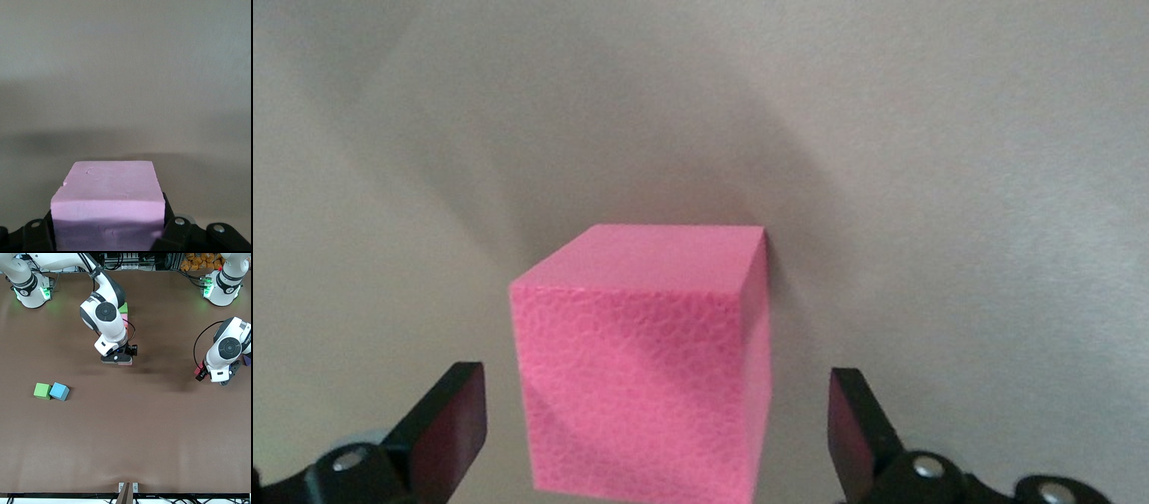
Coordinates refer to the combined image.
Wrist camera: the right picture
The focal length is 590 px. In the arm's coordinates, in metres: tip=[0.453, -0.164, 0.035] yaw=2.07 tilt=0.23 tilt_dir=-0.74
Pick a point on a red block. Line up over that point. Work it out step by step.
Red block: at (647, 367)
Where the gripper would land: (658, 396)
Error right in the picture ~ 0.003 m
Error up in the picture ~ 0.018 m
Picture right, in the arm's axes = (cos(yaw), sin(yaw)) = (cos(2.07), sin(2.07)) = (-0.479, 0.878)
Picture up, in the arm's axes = (-sin(yaw), cos(yaw)) = (-0.878, -0.479)
Move = error right * picture right + error up * picture up = 0.003 * (-0.479, 0.878) + 0.018 * (-0.878, -0.479) = (-0.017, -0.006) m
New position = tip + move = (0.453, -0.164) + (-0.017, -0.006) = (0.436, -0.170) m
Length of the move = sqrt((-0.017)**2 + (-0.006)**2) = 0.018 m
Lined up already (within 0.02 m)? 0.018 < 0.02, so yes
